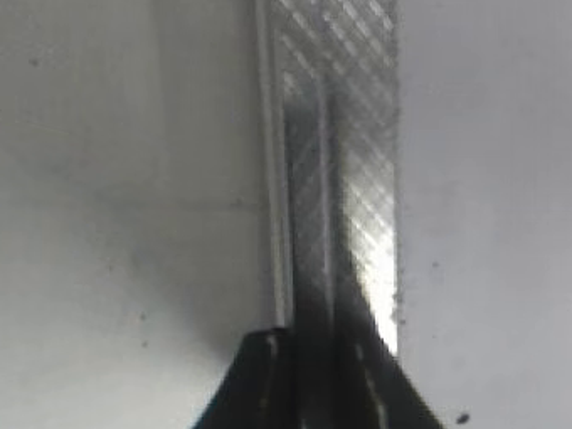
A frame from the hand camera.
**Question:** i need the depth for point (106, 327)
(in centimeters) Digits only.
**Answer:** 11.9

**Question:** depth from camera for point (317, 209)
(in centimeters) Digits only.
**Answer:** 11.2

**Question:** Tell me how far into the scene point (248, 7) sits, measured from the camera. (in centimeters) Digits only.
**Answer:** 10.8

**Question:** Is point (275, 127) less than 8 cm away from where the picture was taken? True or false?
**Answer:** false

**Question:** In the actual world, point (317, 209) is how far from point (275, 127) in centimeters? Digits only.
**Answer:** 1.3

